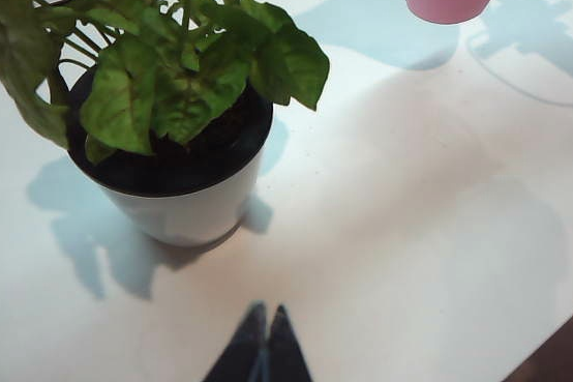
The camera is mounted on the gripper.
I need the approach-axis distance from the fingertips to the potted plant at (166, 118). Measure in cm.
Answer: 13.7
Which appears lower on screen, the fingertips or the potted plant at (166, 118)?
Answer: the fingertips
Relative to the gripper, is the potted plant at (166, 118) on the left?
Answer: yep
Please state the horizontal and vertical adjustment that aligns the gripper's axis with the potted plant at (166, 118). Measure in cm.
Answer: left 6.4, then down 2.4
